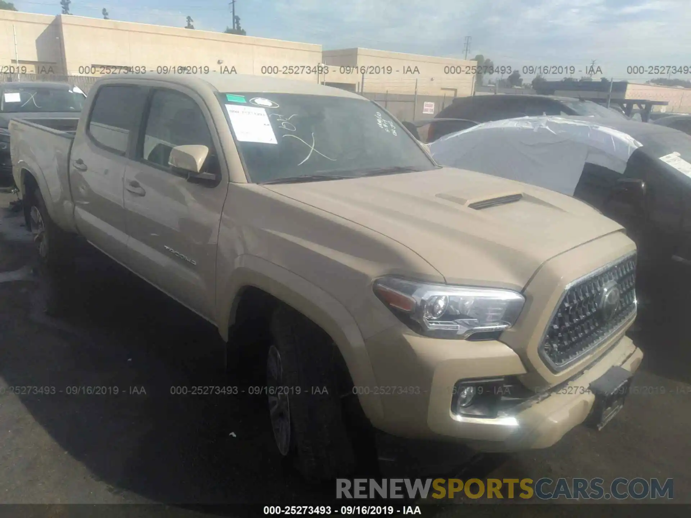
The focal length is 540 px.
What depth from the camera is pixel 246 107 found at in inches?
123

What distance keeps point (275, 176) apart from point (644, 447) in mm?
2628

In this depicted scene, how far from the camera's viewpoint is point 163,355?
393cm

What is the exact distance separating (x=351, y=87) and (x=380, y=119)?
1335 inches

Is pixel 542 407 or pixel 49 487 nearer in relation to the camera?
pixel 542 407

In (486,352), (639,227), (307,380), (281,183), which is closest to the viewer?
(486,352)

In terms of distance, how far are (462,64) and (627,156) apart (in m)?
40.6

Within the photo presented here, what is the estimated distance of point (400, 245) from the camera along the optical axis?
211 centimetres

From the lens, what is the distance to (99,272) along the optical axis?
5.57 meters

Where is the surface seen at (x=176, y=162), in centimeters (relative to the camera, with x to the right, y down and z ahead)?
(-88, -50, 277)

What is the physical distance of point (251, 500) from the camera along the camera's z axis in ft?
8.46

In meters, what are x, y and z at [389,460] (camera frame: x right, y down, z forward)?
(0.19, 0.88, 2.32)

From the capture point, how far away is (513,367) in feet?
6.68

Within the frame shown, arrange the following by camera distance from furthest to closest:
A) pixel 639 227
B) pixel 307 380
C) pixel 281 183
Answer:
pixel 639 227 → pixel 281 183 → pixel 307 380

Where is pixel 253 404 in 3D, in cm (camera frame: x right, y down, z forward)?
(-58, 92, 336)

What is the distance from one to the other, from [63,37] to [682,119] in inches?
1264

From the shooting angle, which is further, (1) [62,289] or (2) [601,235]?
(1) [62,289]

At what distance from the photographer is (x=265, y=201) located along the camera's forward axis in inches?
102

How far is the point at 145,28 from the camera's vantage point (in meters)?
33.7

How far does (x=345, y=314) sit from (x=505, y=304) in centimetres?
62

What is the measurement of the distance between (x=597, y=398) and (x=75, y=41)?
36.7m

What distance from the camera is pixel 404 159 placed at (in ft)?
12.0
